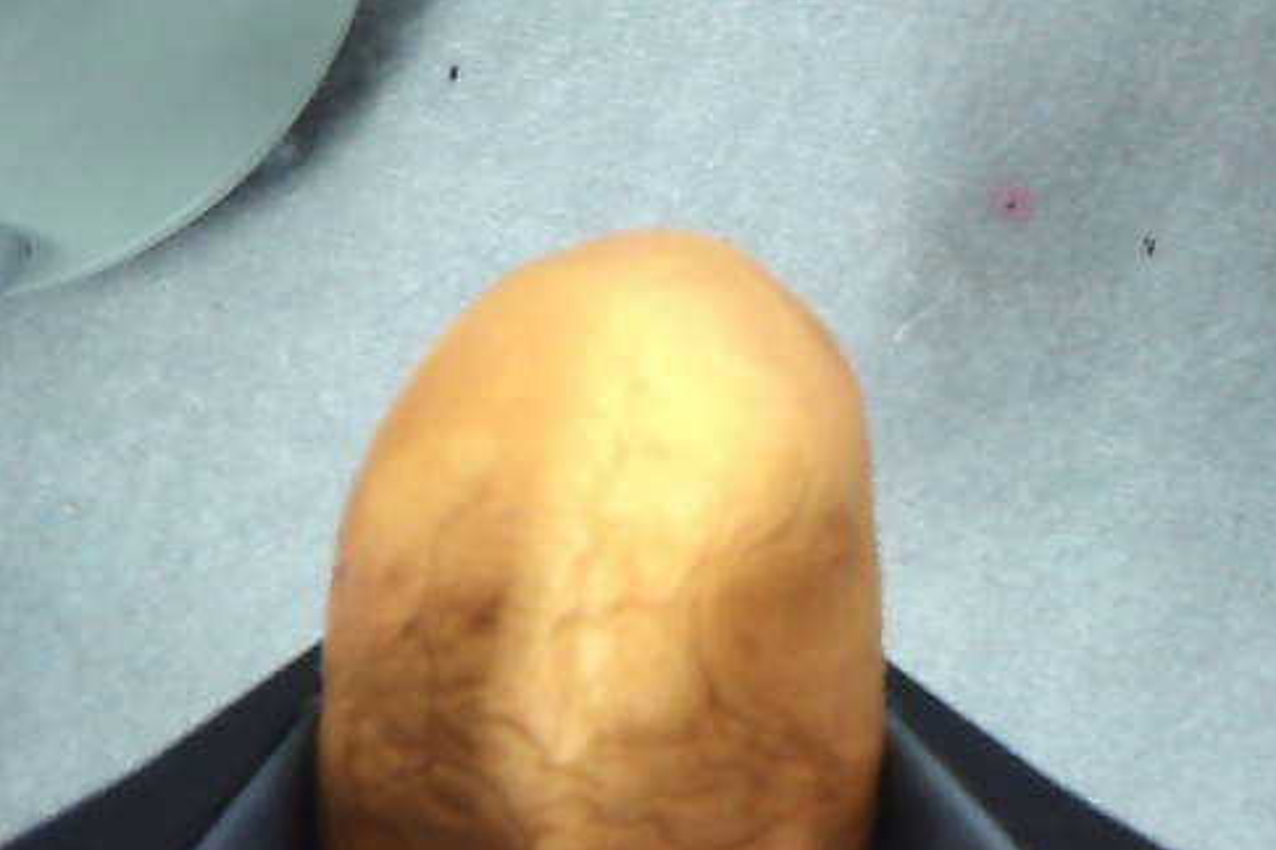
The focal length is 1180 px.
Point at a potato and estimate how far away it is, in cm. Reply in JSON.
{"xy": [601, 651], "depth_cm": 8.6}
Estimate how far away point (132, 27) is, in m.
0.248
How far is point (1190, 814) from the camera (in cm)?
31.6
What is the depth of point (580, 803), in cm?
8.6
